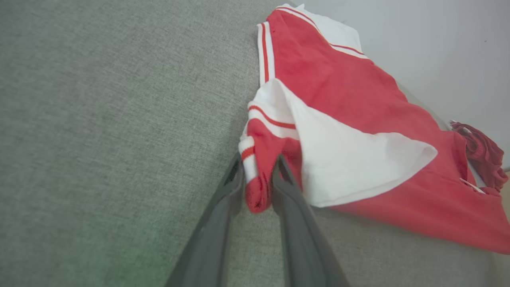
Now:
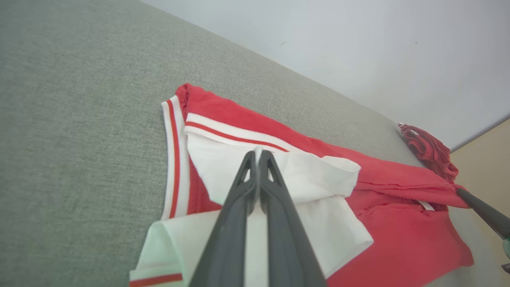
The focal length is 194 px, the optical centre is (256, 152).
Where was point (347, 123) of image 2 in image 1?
hidden
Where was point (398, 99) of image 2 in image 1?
[453, 101]
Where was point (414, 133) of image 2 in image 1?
[467, 131]
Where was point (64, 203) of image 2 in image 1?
[190, 72]
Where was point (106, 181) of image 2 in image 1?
[218, 69]
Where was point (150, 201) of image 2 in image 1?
[248, 93]
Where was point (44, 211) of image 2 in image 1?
[176, 72]
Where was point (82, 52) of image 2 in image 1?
out of view
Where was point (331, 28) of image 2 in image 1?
[397, 12]
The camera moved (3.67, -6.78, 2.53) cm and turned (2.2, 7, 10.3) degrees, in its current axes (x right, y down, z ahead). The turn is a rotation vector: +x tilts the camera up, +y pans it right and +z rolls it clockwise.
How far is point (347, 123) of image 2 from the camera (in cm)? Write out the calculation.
In image 1: hidden, so can't triangulate
Depth ≈ 34.8 cm
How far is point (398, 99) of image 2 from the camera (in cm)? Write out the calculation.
In image 1: (453, 101)
Lens distortion: too large to triangulate
Depth ≈ 75.9 cm
